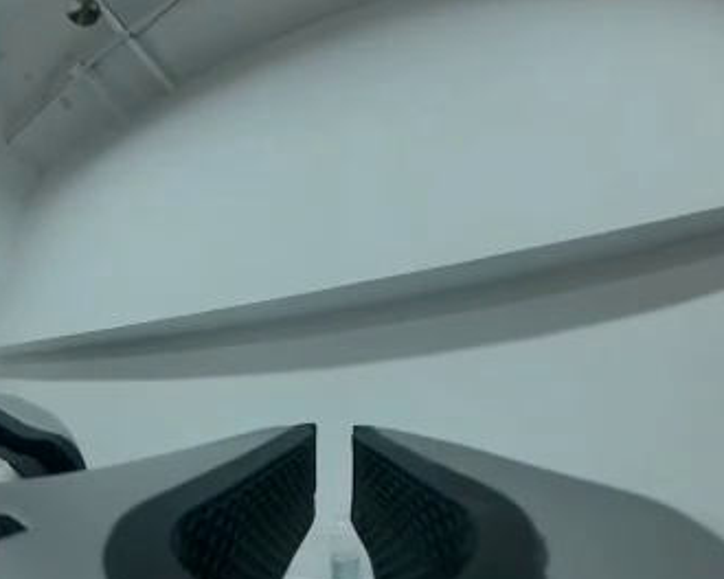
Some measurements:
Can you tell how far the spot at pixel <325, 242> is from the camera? The spot at pixel <325, 242> has a depth from the camera of 86.3 centimeters.
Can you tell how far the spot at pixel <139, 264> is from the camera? The spot at pixel <139, 264> has a depth from the camera of 108.0 centimeters.
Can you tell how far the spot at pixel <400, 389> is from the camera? The spot at pixel <400, 389> has a depth from the camera of 81.3 centimeters.
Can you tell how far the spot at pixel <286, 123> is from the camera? The spot at pixel <286, 123> has a depth from the camera of 113.9 centimeters.
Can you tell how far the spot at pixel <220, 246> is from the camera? The spot at pixel <220, 246> has a depth from the camera of 97.8 centimeters.
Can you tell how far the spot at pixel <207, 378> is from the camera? The spot at pixel <207, 378> has a depth from the camera of 99.2 centimeters.
